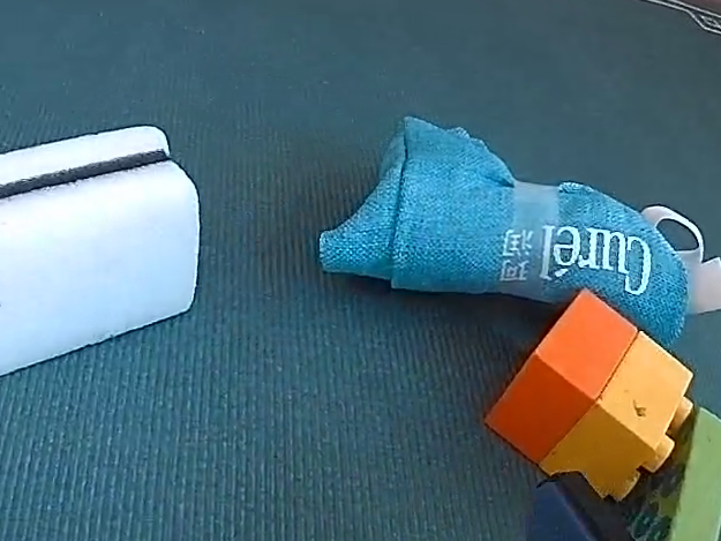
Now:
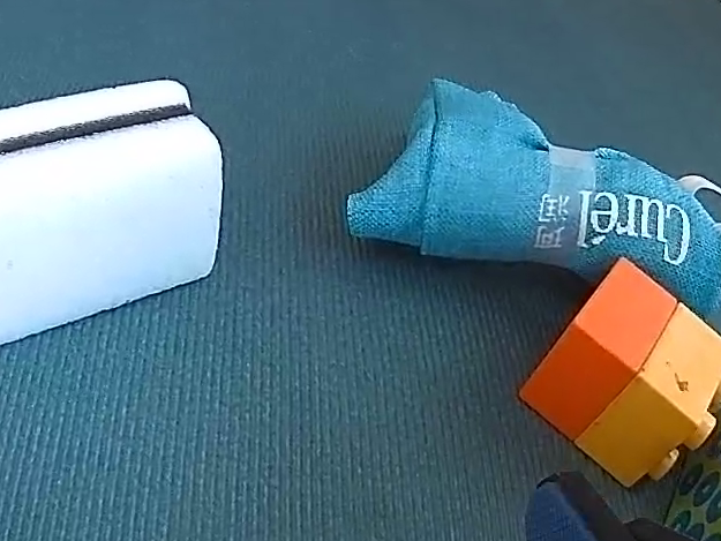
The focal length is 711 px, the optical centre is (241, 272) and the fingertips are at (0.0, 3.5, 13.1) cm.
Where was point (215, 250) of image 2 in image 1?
[194, 287]
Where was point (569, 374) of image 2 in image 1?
[532, 401]
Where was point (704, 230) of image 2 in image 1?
[665, 260]
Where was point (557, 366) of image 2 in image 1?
[520, 394]
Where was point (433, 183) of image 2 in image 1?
[401, 221]
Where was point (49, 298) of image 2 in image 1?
[37, 334]
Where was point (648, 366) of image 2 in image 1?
[607, 393]
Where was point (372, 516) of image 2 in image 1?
[343, 536]
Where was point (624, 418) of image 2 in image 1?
[584, 442]
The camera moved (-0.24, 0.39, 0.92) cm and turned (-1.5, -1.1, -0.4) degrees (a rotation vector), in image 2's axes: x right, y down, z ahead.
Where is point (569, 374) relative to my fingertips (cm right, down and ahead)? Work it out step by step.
Same point in image 1: (532, 401)
Lens distortion: too large to triangulate
Depth ~ 14.9 cm
Right of the camera ~ 7.5 cm
Down from the camera ~ 2.3 cm
From the fingertips = (right, down, depth) - fingertips = (7.5, 2.3, 14.9) - (0.0, 3.5, 13.1) = (7.5, -1.2, 1.8) cm
Is that point where the fingertips would close? no
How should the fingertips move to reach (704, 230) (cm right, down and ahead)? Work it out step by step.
Same point in image 1: (665, 260)
Lens distortion: too large to triangulate
Depth ~ 15.4 cm
Right of the camera ~ 11.8 cm
Down from the camera ~ -1.1 cm
From the fingertips = (right, down, depth) - fingertips = (11.8, -1.1, 15.4) - (0.0, 3.5, 13.1) = (11.8, -4.6, 2.3) cm
Is that point where the fingertips would close? no
